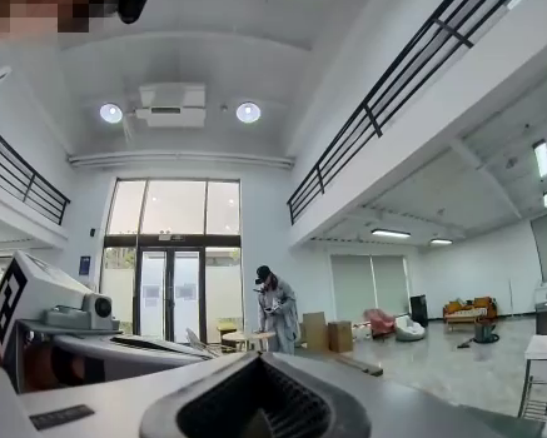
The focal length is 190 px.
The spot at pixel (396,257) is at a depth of 222 in.
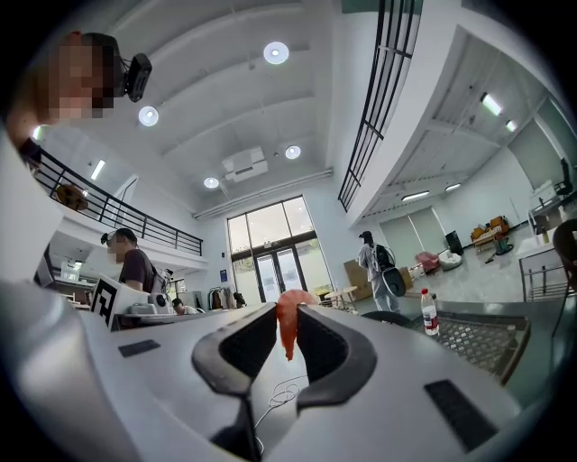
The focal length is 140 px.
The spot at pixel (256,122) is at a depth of 125 in.
